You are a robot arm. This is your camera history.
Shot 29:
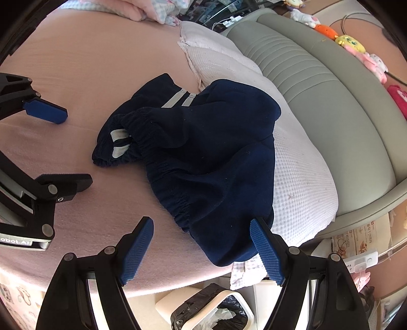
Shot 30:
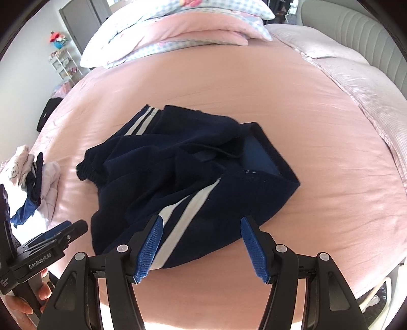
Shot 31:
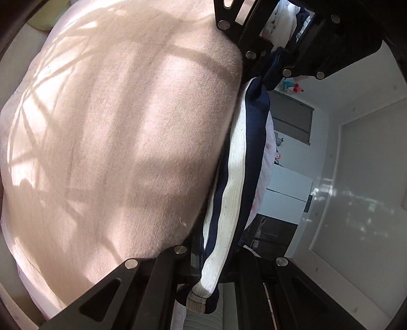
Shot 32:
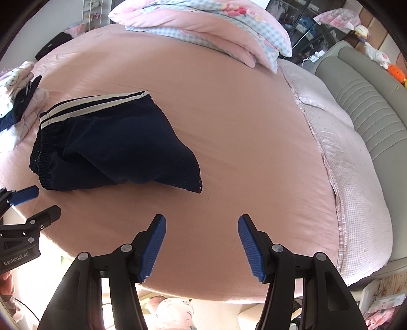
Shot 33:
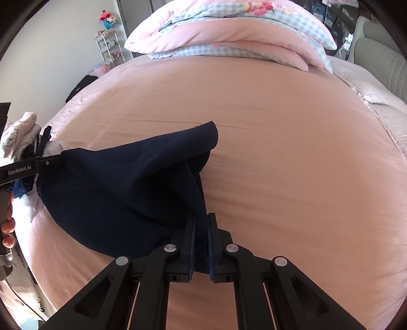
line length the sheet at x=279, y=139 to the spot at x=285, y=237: 13.0 cm
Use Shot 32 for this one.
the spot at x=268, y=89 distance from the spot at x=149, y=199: 54.5 cm
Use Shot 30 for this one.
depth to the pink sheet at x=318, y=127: 21.4 cm
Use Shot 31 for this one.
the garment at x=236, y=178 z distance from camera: 7.0 cm
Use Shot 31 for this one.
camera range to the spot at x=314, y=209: 236.4 cm
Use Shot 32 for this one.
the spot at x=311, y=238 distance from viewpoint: 22.9 cm
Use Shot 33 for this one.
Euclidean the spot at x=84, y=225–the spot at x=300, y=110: 37.2 cm
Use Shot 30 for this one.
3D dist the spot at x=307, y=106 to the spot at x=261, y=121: 12.4 cm
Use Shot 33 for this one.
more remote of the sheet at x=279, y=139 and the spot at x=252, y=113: the spot at x=252, y=113
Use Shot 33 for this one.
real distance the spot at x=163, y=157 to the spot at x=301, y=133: 20.0 cm
